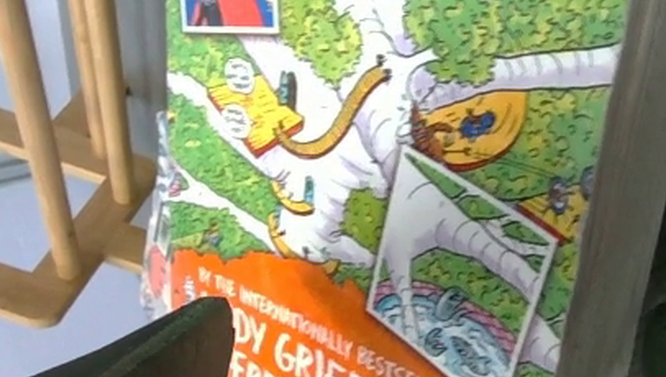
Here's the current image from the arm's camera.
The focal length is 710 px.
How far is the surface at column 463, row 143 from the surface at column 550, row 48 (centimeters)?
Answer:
Roughly 2.4 centimetres in a straight line.
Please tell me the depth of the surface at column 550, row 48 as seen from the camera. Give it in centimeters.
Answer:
Maybe 10.3 centimetres.
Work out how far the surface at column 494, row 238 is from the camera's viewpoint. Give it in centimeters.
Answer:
Estimated at 11.7 centimetres.
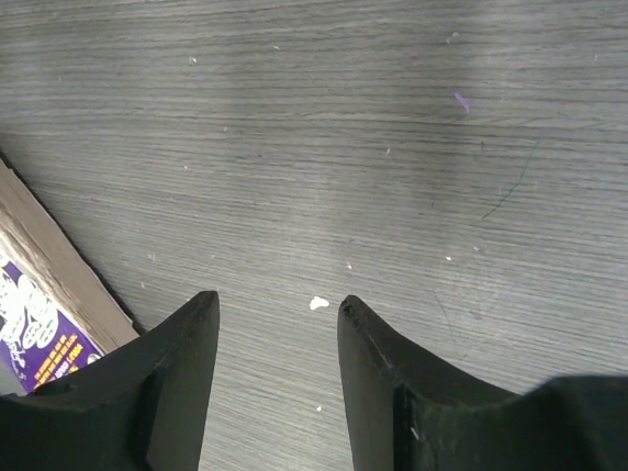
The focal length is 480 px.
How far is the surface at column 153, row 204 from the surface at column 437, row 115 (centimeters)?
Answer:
Roughly 15.8 centimetres in a straight line.
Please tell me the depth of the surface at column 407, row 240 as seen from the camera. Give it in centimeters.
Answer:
Maybe 20.7 centimetres.
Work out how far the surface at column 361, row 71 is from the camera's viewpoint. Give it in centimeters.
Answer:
Estimated at 19.4 centimetres.
